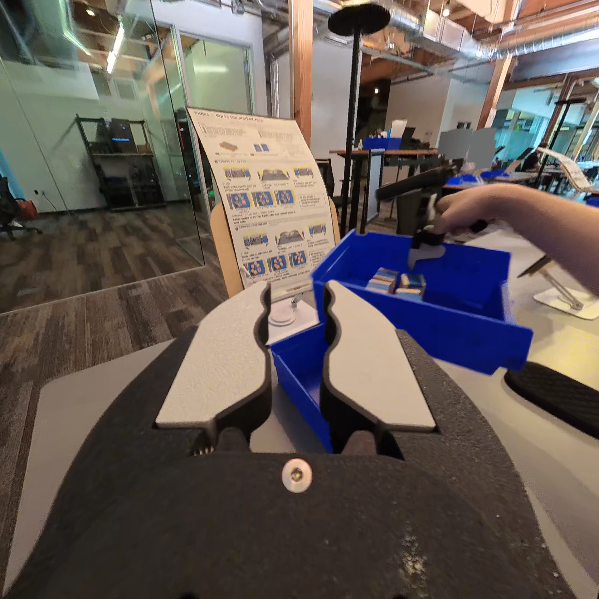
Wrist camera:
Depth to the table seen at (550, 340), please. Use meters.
Maybe 0.69 metres.
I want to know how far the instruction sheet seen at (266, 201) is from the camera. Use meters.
0.57 metres.
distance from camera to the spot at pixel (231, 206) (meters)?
It's about 0.53 metres away.
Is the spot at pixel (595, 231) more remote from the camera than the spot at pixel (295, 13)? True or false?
False
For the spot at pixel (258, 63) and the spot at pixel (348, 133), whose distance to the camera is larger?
The spot at pixel (258, 63) is farther.
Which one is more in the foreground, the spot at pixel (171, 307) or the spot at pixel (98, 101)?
That's the spot at pixel (171, 307).
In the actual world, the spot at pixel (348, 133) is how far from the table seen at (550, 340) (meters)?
Somewhere around 1.94 metres.
